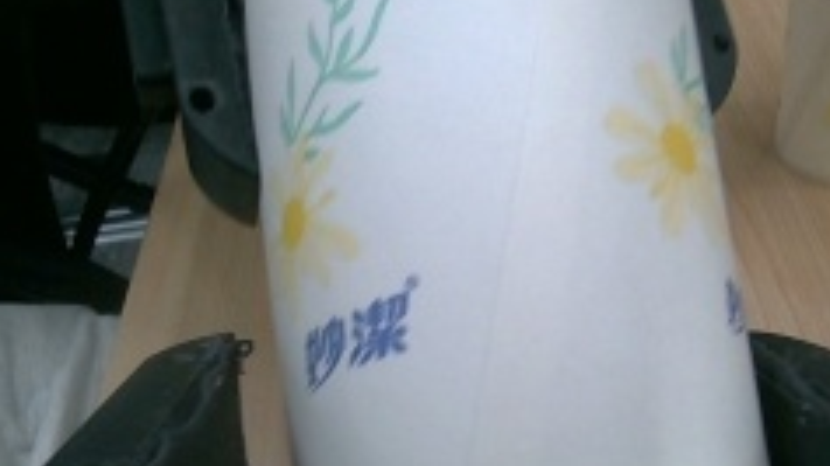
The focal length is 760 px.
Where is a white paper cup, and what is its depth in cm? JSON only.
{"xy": [523, 387], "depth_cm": 7.8}
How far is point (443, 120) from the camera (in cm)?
8.3
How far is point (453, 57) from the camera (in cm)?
8.4
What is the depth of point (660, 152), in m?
0.086
